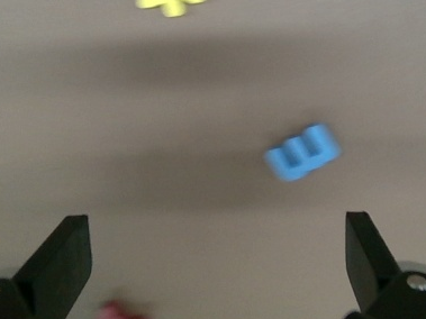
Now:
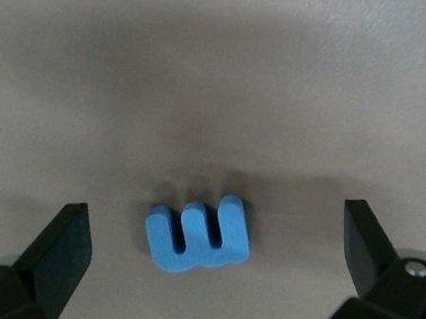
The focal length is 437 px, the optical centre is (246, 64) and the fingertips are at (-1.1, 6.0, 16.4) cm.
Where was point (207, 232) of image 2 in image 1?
[307, 149]
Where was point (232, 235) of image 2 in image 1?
[322, 144]
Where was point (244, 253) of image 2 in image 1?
[337, 151]
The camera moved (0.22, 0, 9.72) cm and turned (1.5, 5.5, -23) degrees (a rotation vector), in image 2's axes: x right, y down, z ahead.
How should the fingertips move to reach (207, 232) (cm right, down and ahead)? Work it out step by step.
Match in image 1: (307, 149)
Lens distortion: small
Without the rotation = (307, 149) rotated by (-1.5, -5.5, 23) degrees = (226, 169)
Parallax in y = 169 − 232 = -63 px
Pixels from centre = 169 − 64 = 105 px
Depth = (focal length × move down − pixels from centre × move ahead) ÷ parallax = (437 × 0 − 105 × 9.72) ÷ (-63) = (0 − 1020.6) ÷ (-63) = -1020.6 ÷ (-63) = 16.2 cm
Right of the camera = (x − centre x) × depth ÷ focal length = (207 − 246) × 16.2 ÷ 437 = -1.4 cm
Down from the camera = (y − centre y) × depth ÷ focal length = (232 − 64) × 16.2 ÷ 437 = 6.2 cm
From the fingertips = (right, down, depth) − fingertips = (-1.4, 6.2, 16.2) − (-1.1, 6.0, 16.4) = (-0.3, 0.2, -0.2) cm
Between the fingers? yes
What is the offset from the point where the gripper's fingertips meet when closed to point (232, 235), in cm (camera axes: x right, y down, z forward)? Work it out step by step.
Match in image 1: (322, 144)
Lens distortion: small
Without the rotation = (322, 144) rotated by (-1.5, -5.5, 23) degrees = (241, 170)
Parallax in y = 170 − 235 = -65 px
Pixels from centre = 170 − 64 = 106 px
Depth = (focal length × move down − pixels from centre × move ahead) ÷ parallax = (437 × 0 − 106 × 9.72) ÷ (-65) = (0 − 1030.32) ÷ (-65) = -1030.32 ÷ (-65) = 15.9 cm
Right of the camera = (x − centre x) × depth ÷ focal length = (232 − 246) × 15.9 ÷ 437 = -0.5 cm
Down from the camera = (y − centre y) × depth ÷ focal length = (235 − 64) × 15.9 ÷ 437 = 6.2 cm
From the fingertips = (right, down, depth) − fingertips = (-0.5, 6.2, 15.9) − (-1.1, 6.0, 16.4) = (0.6, 0.2, -0.5) cm
Between the fingers? yes
